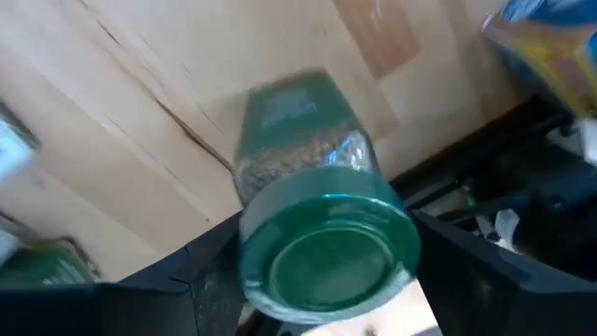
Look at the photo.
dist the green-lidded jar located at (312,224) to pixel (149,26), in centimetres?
roughly 13 centimetres

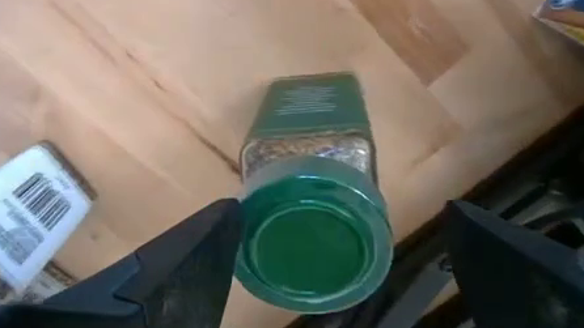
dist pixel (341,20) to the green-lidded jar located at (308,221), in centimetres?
roughly 11 centimetres

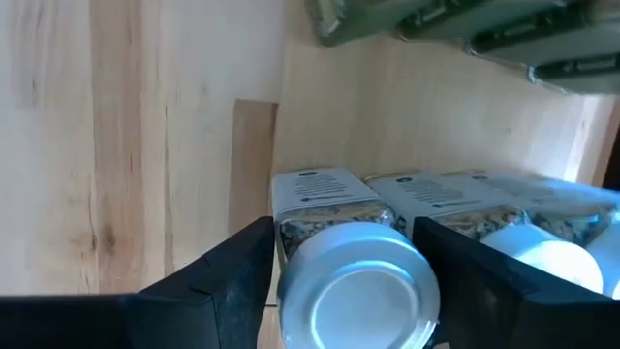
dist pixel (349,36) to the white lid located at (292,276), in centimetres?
roughly 12 centimetres

